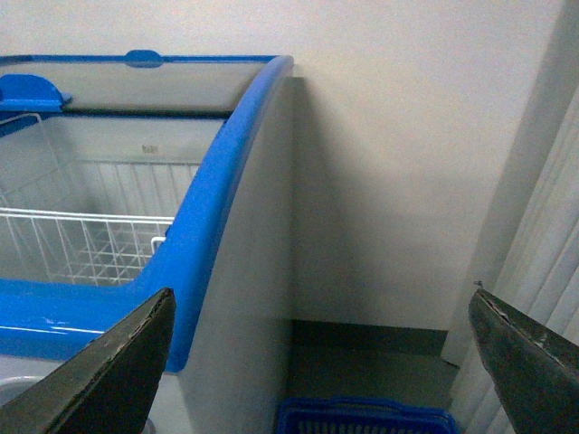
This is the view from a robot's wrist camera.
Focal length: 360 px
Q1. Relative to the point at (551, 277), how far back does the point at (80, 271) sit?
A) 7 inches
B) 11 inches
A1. A

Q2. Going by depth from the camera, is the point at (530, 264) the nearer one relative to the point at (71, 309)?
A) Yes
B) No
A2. B

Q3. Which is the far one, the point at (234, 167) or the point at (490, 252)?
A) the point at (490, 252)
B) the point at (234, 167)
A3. A

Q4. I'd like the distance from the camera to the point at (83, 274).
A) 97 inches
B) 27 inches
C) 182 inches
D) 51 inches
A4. B

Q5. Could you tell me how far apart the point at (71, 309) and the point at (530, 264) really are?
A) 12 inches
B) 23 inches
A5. B

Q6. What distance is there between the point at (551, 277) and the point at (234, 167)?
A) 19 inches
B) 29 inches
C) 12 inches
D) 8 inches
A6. A

